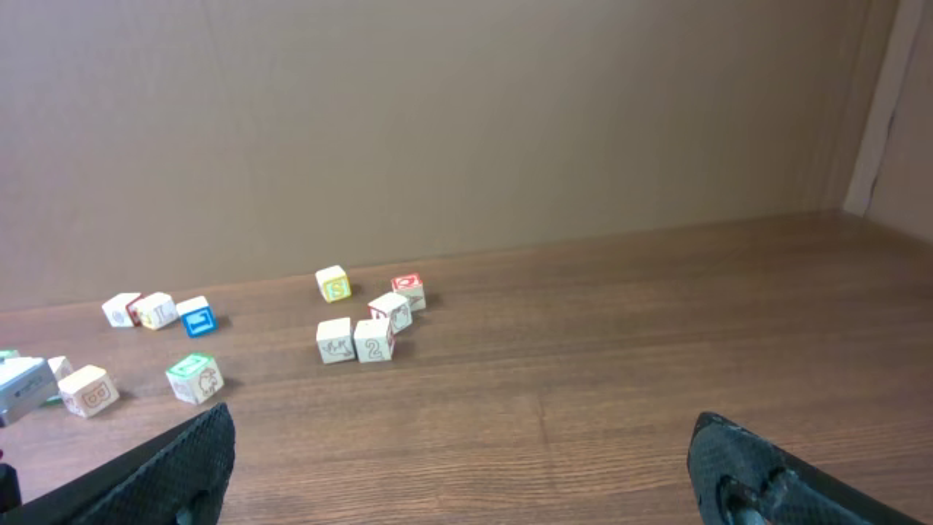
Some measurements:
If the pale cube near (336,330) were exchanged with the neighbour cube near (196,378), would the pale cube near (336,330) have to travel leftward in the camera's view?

yes

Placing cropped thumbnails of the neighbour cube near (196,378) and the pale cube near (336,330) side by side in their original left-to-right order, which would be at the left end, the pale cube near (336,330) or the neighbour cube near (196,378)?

the neighbour cube

